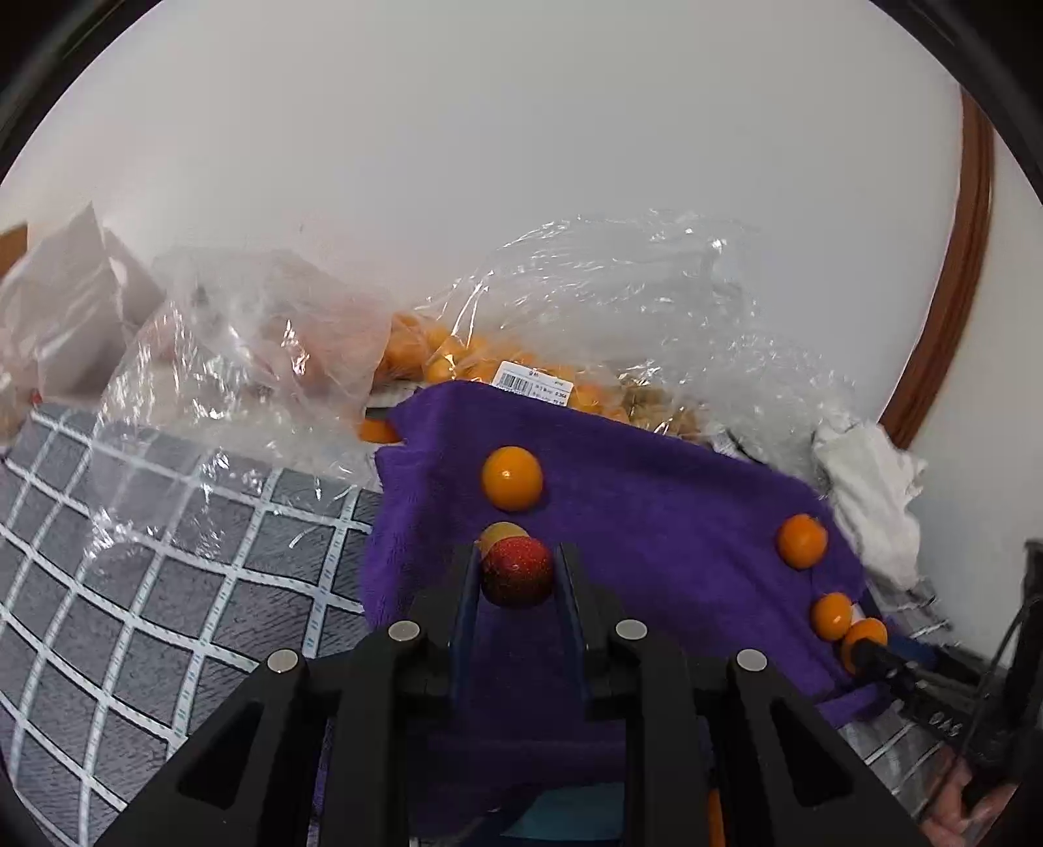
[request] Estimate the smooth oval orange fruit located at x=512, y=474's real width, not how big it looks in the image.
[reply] 3.2 centimetres, roughly.
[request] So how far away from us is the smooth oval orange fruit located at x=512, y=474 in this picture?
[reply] I'd say 20.2 centimetres.
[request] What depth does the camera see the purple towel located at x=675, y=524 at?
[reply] The camera is 25.1 centimetres from the purple towel located at x=675, y=524.
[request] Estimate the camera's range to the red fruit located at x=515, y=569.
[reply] It's about 11.1 centimetres away.
